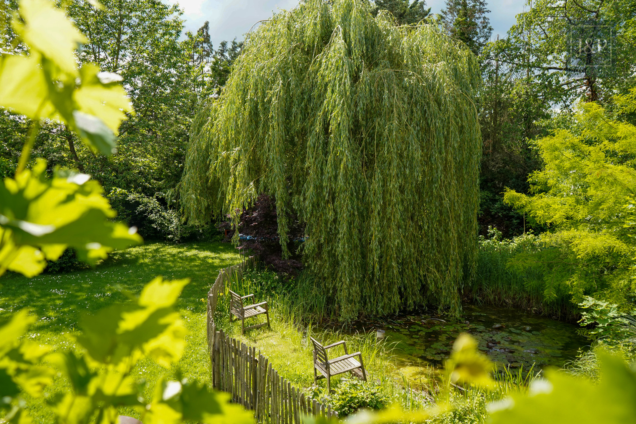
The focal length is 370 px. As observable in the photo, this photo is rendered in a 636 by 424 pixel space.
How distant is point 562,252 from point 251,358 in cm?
662

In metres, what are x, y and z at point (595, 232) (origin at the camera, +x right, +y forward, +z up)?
(5.21, 6.96, -0.39)

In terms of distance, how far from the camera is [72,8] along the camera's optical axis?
11.1 meters

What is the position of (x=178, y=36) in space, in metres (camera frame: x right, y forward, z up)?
(-5.00, 13.27, 6.30)

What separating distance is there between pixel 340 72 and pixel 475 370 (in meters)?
6.11

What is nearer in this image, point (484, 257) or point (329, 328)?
point (329, 328)

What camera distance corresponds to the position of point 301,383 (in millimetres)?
4625

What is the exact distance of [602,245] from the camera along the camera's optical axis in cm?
612

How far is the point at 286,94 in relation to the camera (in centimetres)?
671

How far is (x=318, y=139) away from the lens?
21.1 ft

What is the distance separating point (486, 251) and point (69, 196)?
34.8 feet

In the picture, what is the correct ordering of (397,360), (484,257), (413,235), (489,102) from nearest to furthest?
(397,360) < (413,235) < (484,257) < (489,102)

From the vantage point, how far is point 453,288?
6.77 meters

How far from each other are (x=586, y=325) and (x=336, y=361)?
5.46 meters

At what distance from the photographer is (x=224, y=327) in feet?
19.9

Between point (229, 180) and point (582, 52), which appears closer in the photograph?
point (229, 180)

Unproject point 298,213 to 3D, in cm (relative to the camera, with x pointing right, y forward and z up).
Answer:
(-37, 704, -3)

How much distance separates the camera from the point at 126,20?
39.9ft

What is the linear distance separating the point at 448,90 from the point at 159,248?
1082cm

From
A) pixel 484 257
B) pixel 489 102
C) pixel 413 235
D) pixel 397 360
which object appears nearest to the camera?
pixel 397 360

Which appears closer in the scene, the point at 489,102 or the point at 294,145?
the point at 294,145

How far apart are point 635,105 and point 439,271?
5.11 m

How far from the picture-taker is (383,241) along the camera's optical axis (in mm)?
6320
